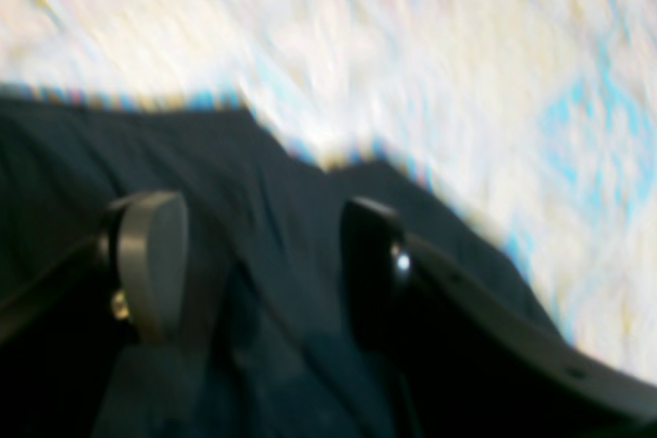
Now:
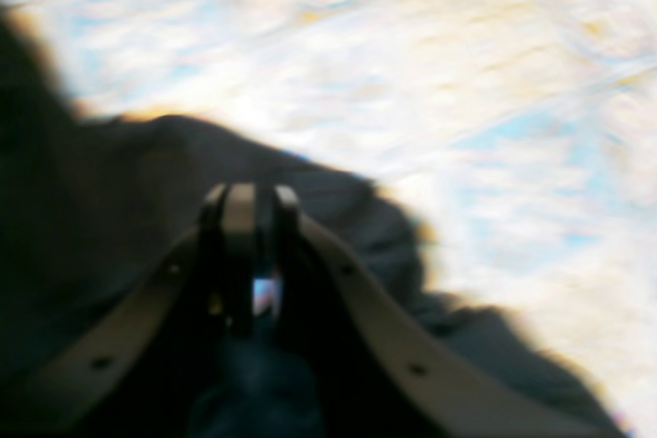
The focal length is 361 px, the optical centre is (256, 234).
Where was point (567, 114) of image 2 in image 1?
[287, 43]
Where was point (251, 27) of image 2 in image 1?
[19, 52]
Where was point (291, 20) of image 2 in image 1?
[49, 39]
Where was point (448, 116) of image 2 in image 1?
[189, 72]
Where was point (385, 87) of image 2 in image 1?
[134, 65]
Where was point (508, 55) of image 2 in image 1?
[227, 15]
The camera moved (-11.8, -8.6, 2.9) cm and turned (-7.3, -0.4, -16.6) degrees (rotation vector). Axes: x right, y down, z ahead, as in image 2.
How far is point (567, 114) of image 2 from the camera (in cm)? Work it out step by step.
In image 1: (287, 43)
Lens distortion: small
Corrected for the turn = (287, 43) rotated by (7.3, 0.4, 16.6) degrees = (357, -1)
Shift in x = 357 − 567 = -210 px
Pixels from centre = 357 − 256 = 101 px
Depth = (focal length × move right − pixels from centre × move ahead) ÷ shift = (361 × (-11.8) − 101 × 2.9) ÷ (-210) = (-4259.8 − 292.9) ÷ (-210) = -4552.7 ÷ (-210) = 21.7 cm
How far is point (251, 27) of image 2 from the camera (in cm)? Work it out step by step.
In image 1: (19, 52)
Lens distortion: small
Corrected for the turn = (19, 52) rotated by (7.3, 0.4, 16.6) degrees = (75, -76)
Shift in x = 75 − 251 = -176 px
Pixels from centre = 75 − 256 = -181 px
Depth = (focal length × move right − pixels from centre × move ahead) ÷ shift = (361 × (-11.8) − (-181) × 2.9) ÷ (-176) = (-4259.8 − (-524.9)) ÷ (-176) = -3734.9 ÷ (-176) = 21.2 cm
